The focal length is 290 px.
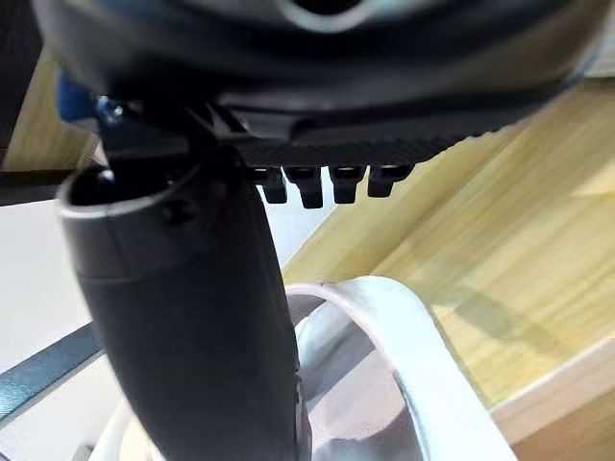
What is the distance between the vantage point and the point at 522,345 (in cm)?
10.1

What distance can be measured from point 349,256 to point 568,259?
177 millimetres

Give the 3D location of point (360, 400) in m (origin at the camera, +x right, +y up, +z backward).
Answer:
(0.031, -0.107, -0.190)

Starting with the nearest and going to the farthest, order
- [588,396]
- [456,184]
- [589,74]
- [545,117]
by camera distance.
1. [588,396]
2. [589,74]
3. [545,117]
4. [456,184]

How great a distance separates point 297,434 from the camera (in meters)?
0.084

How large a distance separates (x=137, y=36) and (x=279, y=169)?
0.059m

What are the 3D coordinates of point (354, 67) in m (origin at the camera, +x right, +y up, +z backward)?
(0.006, 0.027, -0.046)

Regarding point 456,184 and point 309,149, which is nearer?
point 309,149

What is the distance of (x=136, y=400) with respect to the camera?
0.198 ft

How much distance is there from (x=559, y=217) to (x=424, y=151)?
0.321 feet

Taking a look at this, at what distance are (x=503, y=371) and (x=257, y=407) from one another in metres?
0.085

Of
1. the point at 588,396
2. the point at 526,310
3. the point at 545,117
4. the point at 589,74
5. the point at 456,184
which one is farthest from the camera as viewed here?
the point at 456,184

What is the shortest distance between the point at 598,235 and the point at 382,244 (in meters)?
0.165

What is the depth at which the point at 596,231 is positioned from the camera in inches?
4.23

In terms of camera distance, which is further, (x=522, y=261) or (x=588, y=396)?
(x=522, y=261)

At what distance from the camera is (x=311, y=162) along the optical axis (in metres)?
0.074

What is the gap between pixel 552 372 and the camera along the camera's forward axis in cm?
8.8

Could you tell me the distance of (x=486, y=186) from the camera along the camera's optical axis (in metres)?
0.201

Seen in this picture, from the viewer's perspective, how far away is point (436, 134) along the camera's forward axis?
62mm

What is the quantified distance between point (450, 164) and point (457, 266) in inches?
4.28

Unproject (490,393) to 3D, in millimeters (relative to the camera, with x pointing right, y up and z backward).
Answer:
(59, -53, -97)

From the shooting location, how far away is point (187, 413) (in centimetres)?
6.1

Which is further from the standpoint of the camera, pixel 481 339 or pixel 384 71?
pixel 481 339
